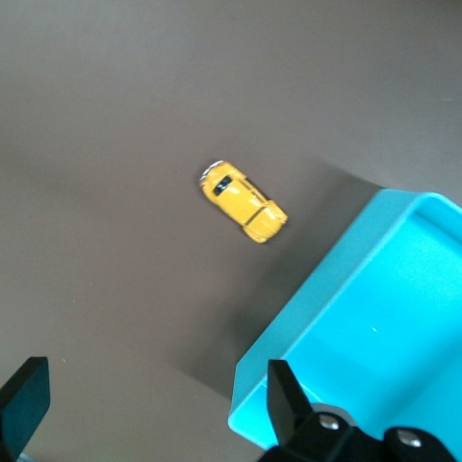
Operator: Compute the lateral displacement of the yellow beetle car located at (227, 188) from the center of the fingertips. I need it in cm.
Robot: Looks like 5.9 centimeters right.
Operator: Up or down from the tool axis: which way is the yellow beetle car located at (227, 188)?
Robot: To aim directly at the yellow beetle car located at (227, 188), the end effector must shift, in its own frame, up.
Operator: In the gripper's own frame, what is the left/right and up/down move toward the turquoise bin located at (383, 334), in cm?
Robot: The sideways and vertical offset from the gripper's axis to the turquoise bin located at (383, 334) is 26.4 centimeters right and 10.4 centimeters down.
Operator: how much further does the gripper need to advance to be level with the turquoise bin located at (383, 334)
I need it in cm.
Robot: The turquoise bin located at (383, 334) is 29.3 centimeters ahead.
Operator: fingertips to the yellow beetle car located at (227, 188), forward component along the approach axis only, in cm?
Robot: Roughly 26.1 centimeters.
